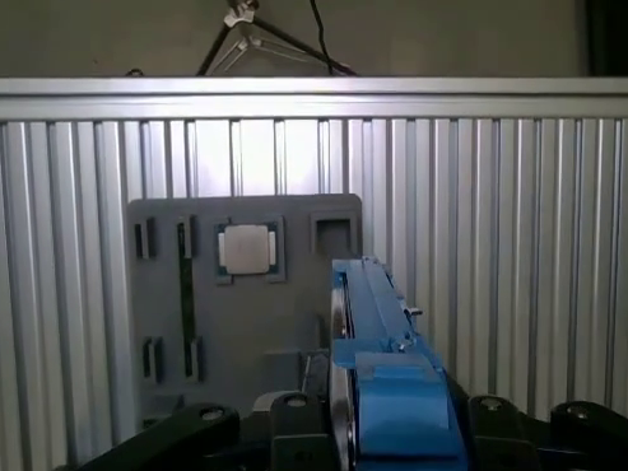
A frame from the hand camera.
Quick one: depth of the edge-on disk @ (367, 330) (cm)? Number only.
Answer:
15.2
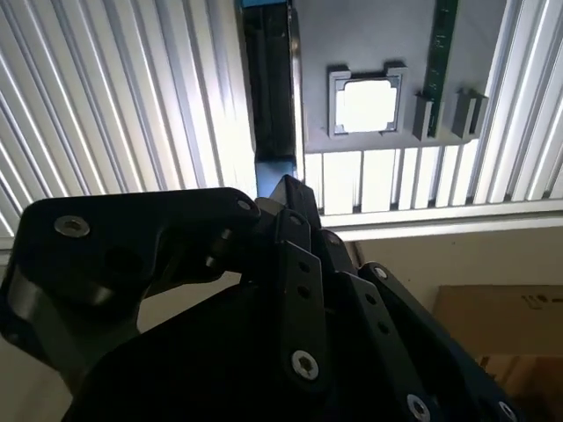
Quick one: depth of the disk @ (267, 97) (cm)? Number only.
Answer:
15.6
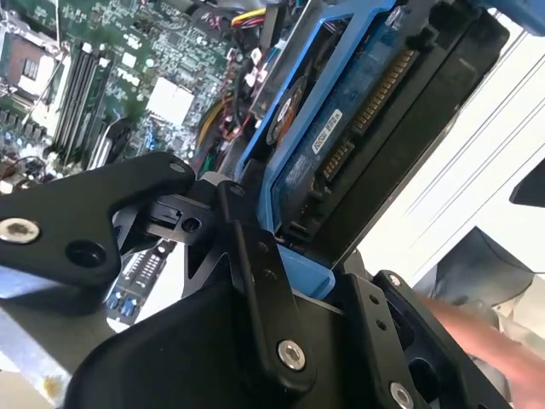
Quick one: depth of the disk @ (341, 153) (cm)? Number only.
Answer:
10.4
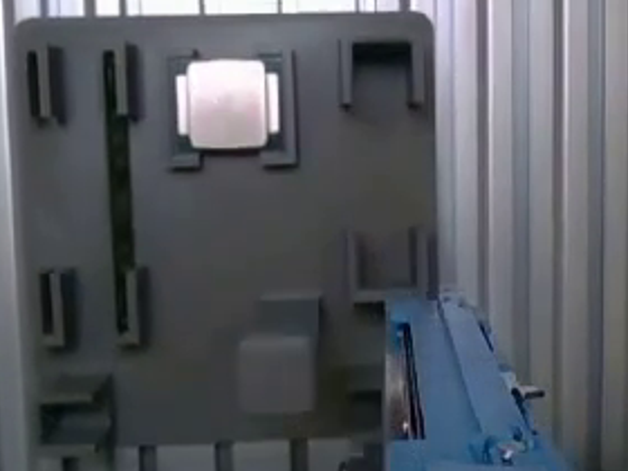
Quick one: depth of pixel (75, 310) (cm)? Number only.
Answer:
45.4
